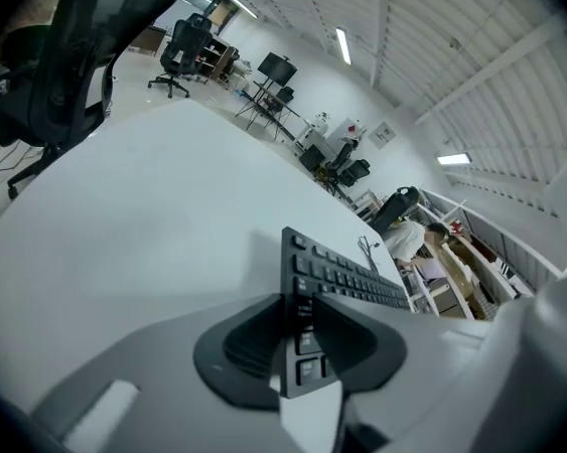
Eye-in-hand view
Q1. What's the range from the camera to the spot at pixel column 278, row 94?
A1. approx. 3.514 meters

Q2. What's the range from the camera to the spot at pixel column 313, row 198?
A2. approx. 0.324 meters

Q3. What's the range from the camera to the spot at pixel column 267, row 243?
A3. approx. 0.172 meters

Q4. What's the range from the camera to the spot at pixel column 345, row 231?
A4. approx. 0.341 meters

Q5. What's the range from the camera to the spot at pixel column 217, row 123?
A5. approx. 0.239 meters

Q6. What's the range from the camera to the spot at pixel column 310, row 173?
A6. approx. 3.113 meters

